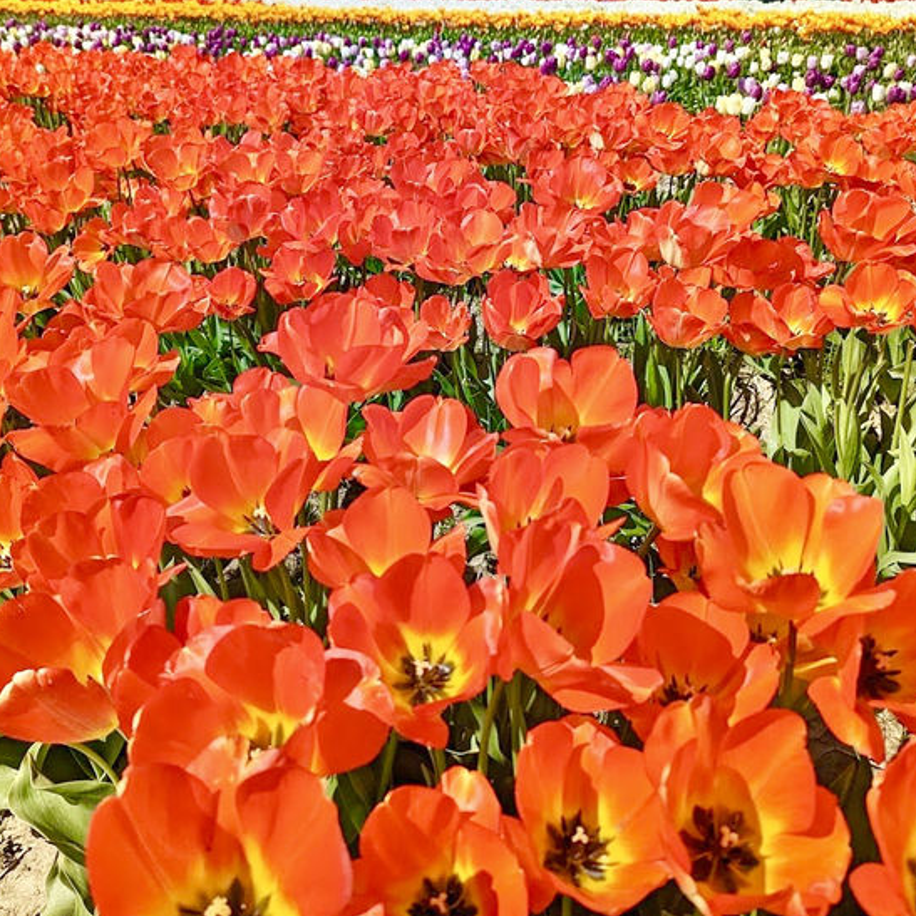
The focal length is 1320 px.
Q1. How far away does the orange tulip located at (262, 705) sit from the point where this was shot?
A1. Looks like 19.1in.

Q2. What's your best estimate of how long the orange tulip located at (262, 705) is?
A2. I make the orange tulip located at (262, 705) about 3.5in.

